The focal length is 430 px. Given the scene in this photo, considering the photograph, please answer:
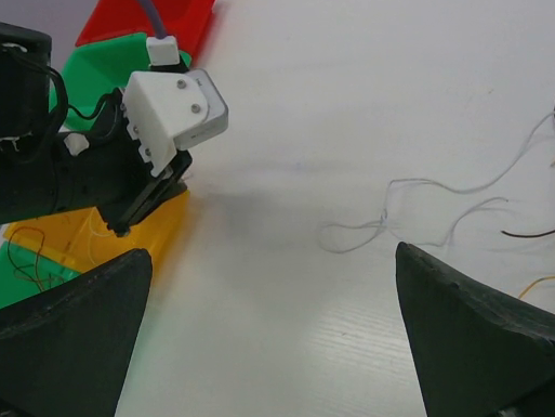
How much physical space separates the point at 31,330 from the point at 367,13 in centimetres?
48.5

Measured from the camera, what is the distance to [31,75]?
22.6 centimetres

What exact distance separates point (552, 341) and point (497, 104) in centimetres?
34.4

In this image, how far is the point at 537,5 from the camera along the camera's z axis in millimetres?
380

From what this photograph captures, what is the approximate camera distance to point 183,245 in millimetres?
459

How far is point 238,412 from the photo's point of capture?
13.93 inches

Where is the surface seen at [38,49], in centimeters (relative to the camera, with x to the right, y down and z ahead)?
(-12.7, -8.5, 22.6)

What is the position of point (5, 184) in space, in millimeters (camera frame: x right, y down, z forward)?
(-159, -14, 251)

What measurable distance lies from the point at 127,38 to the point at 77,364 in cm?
53.2

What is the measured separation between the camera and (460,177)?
348 mm

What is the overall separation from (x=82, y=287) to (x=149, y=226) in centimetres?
33.9

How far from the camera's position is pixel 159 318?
0.433 m

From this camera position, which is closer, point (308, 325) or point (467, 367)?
point (467, 367)

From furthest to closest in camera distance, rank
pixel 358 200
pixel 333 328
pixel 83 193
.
pixel 358 200, pixel 333 328, pixel 83 193

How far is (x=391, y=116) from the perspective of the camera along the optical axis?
404 millimetres

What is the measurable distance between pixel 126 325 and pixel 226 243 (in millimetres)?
306

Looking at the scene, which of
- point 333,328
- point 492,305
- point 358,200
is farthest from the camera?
point 358,200

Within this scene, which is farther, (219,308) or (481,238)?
(219,308)

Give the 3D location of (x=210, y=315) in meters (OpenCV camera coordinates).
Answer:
(-0.063, 0.101, 0.406)

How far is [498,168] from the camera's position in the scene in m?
0.336

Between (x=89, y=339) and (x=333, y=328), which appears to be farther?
(x=333, y=328)

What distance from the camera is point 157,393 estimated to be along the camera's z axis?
0.397 meters

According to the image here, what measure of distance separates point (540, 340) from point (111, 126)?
0.296 meters
